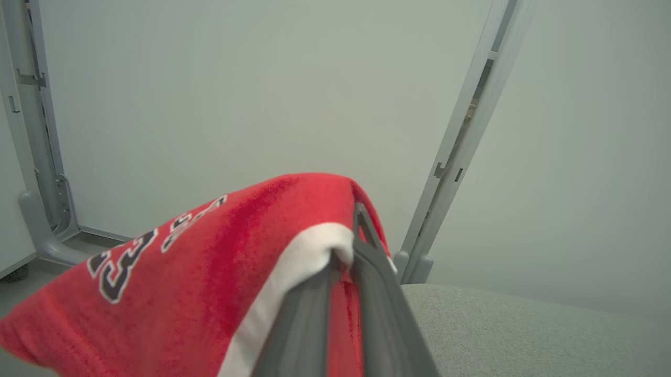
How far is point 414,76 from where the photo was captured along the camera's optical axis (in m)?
0.528

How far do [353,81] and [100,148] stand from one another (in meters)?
0.637

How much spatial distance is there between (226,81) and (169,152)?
0.230 m

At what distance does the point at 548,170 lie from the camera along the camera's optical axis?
55.4 centimetres

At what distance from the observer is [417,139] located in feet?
1.904

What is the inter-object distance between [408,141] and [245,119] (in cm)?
37.4

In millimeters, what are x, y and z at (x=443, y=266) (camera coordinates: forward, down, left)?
(671, 153, -283)

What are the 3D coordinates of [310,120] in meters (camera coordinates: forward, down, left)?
(0.575, -0.196, 0.055)

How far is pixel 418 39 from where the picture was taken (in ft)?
1.633

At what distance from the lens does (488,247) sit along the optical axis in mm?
643

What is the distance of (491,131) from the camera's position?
21.33 inches

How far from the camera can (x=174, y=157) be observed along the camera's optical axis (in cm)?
62.3

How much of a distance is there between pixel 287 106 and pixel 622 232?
33.47 inches

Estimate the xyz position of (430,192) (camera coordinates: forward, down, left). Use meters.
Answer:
(0.624, -0.037, -0.230)

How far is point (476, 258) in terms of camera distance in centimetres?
65.6

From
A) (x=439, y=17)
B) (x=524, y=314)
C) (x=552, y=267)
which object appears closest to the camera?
(x=524, y=314)

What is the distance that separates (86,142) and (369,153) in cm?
69.7

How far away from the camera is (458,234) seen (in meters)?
0.642

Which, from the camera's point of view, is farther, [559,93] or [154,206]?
[154,206]

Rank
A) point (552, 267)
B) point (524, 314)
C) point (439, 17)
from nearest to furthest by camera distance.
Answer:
point (524, 314)
point (439, 17)
point (552, 267)

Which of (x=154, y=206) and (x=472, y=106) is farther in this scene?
(x=154, y=206)

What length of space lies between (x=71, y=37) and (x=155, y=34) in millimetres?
201
